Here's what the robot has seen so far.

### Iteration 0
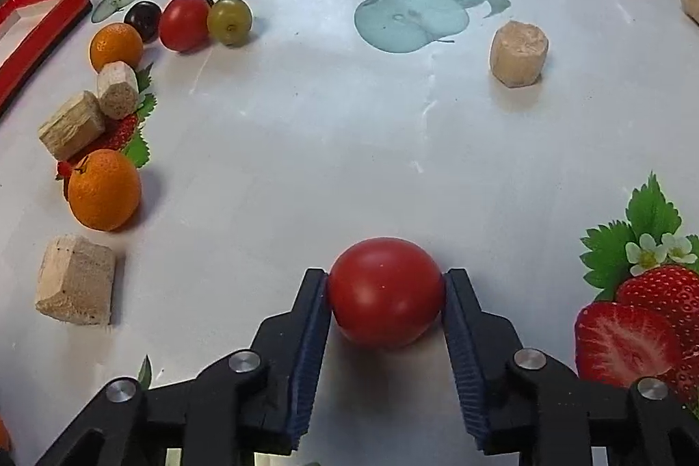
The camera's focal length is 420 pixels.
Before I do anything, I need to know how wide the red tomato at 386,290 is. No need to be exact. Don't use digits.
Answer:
thirty-two millimetres

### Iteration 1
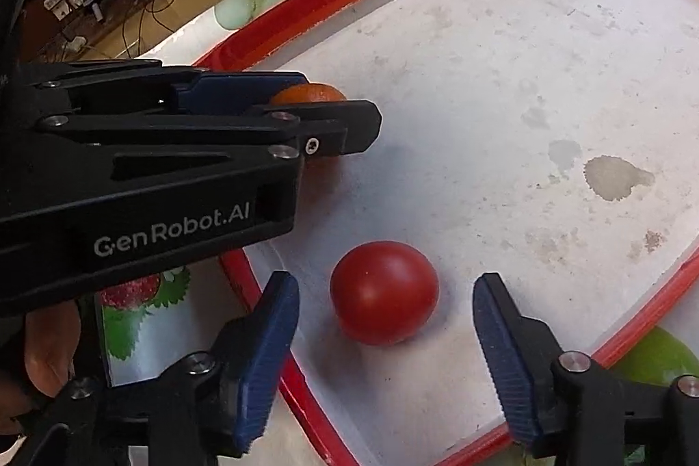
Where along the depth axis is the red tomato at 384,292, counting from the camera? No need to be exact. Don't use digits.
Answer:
one hundred fifteen millimetres
